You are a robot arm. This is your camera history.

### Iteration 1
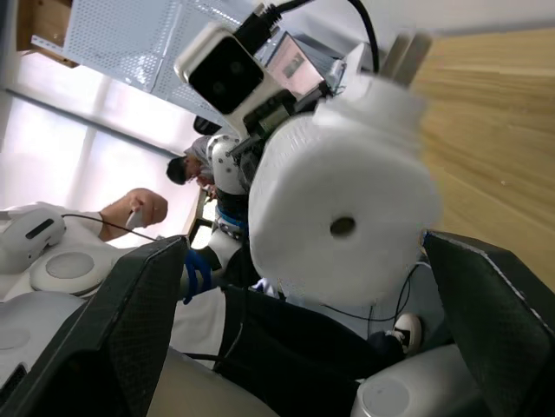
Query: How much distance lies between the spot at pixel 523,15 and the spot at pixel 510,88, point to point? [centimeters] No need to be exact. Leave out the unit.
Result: 12
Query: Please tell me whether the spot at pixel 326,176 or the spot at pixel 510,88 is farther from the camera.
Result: spot at pixel 510,88
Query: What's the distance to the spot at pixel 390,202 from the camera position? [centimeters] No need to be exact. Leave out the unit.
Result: 10
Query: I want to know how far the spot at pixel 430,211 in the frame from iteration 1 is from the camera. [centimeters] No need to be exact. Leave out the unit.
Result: 10

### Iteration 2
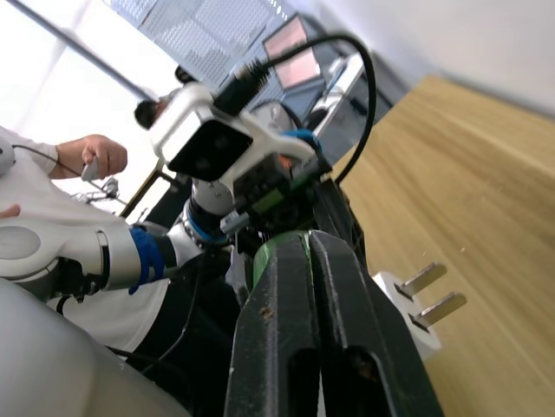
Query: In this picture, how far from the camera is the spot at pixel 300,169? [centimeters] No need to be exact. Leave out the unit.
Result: 20
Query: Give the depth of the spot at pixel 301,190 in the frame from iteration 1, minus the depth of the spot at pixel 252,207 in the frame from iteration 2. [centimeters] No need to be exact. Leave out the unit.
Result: -10
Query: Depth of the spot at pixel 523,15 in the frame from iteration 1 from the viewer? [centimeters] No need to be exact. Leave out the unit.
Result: 42
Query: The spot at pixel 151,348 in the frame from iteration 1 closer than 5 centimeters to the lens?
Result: nope
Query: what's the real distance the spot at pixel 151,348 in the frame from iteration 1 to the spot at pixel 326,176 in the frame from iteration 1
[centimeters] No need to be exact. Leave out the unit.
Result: 6
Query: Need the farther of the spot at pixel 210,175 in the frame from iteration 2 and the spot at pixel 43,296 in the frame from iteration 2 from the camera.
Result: spot at pixel 43,296 in the frame from iteration 2
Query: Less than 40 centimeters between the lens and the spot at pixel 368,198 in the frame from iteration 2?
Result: nope
